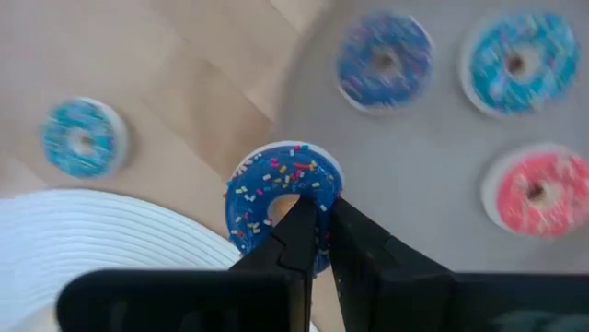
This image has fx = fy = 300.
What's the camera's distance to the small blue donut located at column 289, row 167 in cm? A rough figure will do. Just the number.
10

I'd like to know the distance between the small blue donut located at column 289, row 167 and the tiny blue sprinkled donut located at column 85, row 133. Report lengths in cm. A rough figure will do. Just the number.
14

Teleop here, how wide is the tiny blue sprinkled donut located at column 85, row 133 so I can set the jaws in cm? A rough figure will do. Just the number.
5

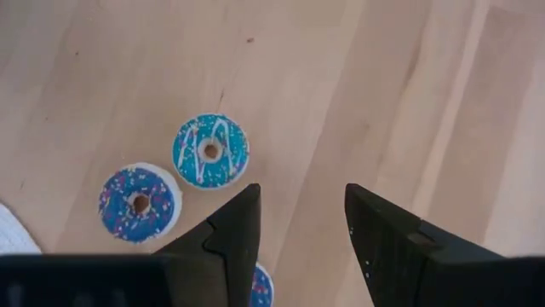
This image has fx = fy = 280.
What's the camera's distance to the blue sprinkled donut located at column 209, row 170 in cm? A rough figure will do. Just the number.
17

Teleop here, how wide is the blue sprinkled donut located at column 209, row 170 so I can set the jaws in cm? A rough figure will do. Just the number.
5

